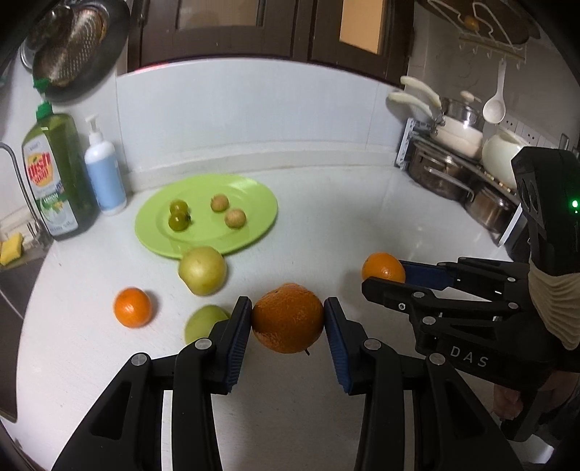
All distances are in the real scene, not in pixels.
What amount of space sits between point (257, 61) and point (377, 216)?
380 mm

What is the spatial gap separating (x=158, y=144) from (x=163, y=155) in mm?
26

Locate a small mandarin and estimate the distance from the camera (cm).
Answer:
(132,307), 16.4 cm

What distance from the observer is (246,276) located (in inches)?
9.78

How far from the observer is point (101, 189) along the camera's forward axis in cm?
27.2

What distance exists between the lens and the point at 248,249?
283mm

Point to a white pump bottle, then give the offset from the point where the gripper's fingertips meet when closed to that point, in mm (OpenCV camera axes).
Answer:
[105,178], offset (-303, -148, 136)

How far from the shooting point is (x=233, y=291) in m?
0.23

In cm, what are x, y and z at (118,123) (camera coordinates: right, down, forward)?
(-32.1, -23.3, 28.4)

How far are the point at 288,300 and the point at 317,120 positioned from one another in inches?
18.71

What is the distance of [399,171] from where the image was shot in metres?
0.59

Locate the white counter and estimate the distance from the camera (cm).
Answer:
(326, 225), 33.9 cm

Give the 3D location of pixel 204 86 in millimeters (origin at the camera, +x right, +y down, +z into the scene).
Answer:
(-154, -299, 316)

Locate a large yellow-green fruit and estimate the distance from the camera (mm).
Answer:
(202, 270), 196 mm

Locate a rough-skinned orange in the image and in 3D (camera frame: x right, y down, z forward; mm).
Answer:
(287, 318), at (0, 34, 102)

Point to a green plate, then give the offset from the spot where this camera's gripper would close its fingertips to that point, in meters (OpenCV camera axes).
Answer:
(254, 196), offset (-0.054, -0.117, 0.227)

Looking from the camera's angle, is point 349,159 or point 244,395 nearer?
point 244,395

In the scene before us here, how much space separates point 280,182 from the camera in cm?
43.4

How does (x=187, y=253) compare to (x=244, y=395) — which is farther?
(x=187, y=253)

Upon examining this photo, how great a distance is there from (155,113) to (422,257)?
53.0cm

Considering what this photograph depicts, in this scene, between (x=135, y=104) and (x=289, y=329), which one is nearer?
(x=289, y=329)

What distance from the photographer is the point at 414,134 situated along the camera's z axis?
50.6 cm

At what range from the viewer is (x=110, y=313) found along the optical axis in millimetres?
183
